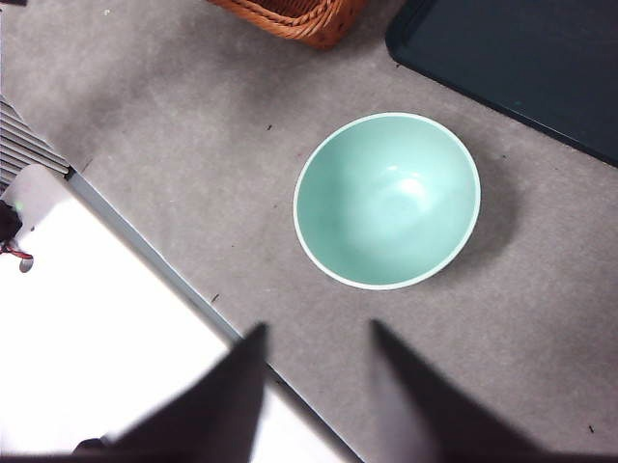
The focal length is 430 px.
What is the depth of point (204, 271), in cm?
37.6
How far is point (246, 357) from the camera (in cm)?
9.8
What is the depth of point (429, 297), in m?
0.307
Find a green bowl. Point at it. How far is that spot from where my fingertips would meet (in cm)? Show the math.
Where the fingertips would meet: at (320, 334), depth ≈ 12.3 cm
Green bowl: at (387, 195), depth ≈ 33.6 cm
Forward = object depth - fingertip depth = 33.6 - 12.3 = 21.3 cm
Right of the fingertips ≈ 5.4 cm
Down from the fingertips ≈ -5.7 cm
Total distance = sqrt(forward^2 + right^2 + down^2) = sqrt(21.3^2 + 5.4^2 + (-5.7)^2) = 22.7 cm
